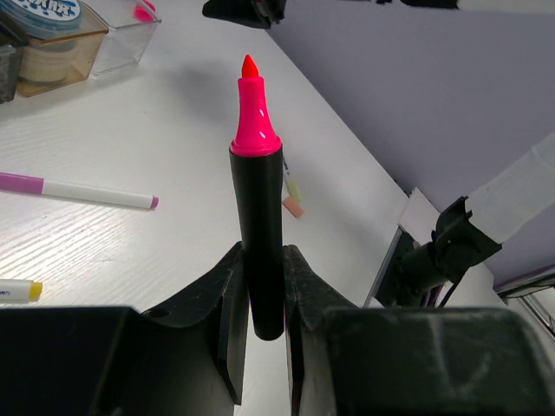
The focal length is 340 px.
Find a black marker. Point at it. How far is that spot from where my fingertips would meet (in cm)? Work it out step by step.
Where the fingertips would meet: at (266, 249), depth: about 14.9 cm
Black marker: at (258, 216), depth: about 11.0 cm
Ahead = object depth - fingertip depth = 11.0 - 14.9 = -3.9 cm
Right of the fingertips: about -0.1 cm
Down from the fingertips: about -1.5 cm
Total distance = sqrt(ahead^2 + right^2 + down^2) = sqrt((-3.9)^2 + (-0.1)^2 + (-1.5)^2) = 4.2 cm
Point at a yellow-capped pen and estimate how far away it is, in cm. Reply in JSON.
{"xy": [17, 290], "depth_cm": 21.9}
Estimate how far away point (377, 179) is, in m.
0.674
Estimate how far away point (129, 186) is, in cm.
32.0
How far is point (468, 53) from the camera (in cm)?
62.0
